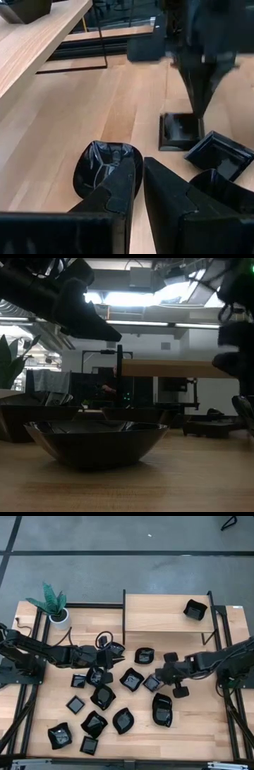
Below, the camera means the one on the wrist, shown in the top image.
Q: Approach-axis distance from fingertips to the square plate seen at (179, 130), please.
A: I'd say 20.9 centimetres.
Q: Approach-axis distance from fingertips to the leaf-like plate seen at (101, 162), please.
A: I'd say 15.9 centimetres.
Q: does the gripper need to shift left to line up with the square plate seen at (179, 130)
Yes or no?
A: no
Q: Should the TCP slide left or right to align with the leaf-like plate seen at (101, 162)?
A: Should be left.
